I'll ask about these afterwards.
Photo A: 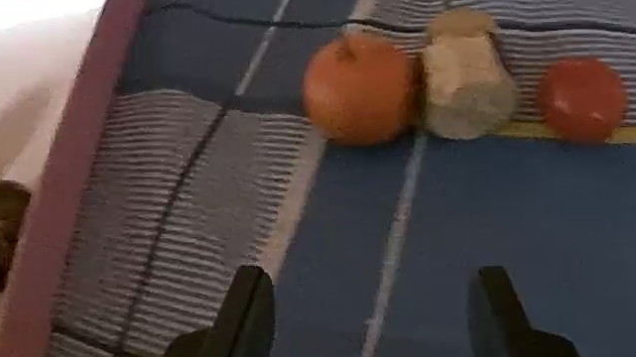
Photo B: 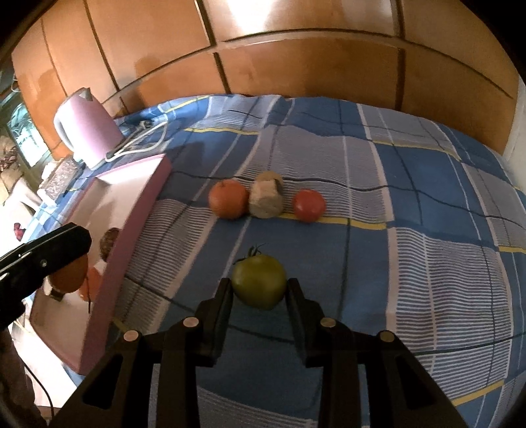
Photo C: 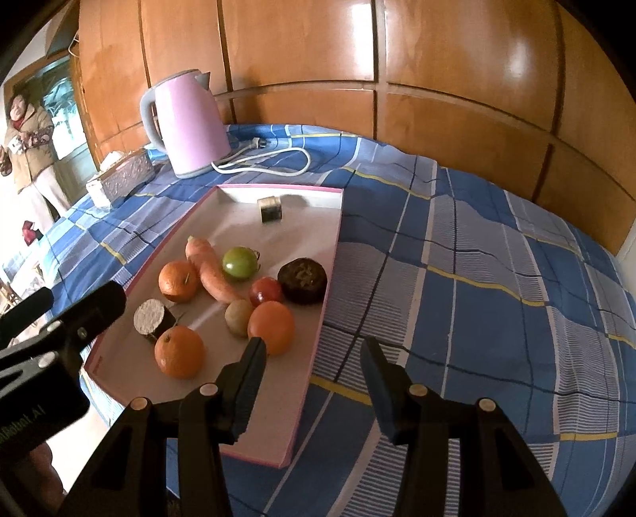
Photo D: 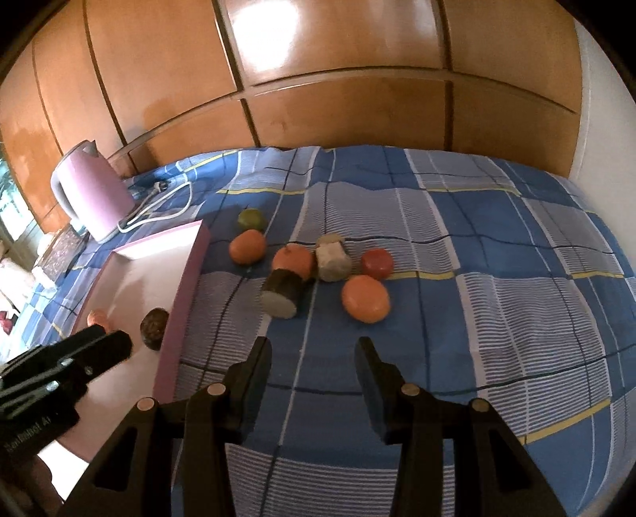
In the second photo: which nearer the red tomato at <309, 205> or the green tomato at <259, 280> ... green tomato
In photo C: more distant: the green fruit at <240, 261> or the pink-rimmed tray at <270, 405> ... green fruit
